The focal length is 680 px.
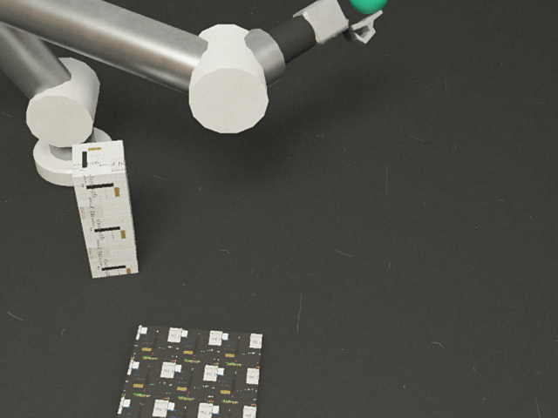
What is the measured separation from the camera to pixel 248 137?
1.265 m

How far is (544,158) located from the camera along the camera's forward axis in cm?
126.6

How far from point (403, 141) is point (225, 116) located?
502 millimetres

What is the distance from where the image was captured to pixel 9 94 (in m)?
1.321

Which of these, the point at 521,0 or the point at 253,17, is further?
the point at 521,0

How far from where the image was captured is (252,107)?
87.6 centimetres

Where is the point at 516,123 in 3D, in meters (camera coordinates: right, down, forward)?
(0.470, -0.170, 1.345)

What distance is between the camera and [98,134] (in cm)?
118.9

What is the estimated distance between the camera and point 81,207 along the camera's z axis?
2.957 feet

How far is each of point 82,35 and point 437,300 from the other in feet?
2.036

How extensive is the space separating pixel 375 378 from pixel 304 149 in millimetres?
488

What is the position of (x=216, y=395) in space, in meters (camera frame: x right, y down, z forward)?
(-0.079, 0.236, 0.857)

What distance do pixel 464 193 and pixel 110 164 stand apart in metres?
0.618

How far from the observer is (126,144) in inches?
48.43

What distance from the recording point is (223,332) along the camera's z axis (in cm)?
92.8

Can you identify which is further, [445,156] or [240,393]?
[445,156]

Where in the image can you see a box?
(105, 207)

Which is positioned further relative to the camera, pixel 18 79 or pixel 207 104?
pixel 18 79
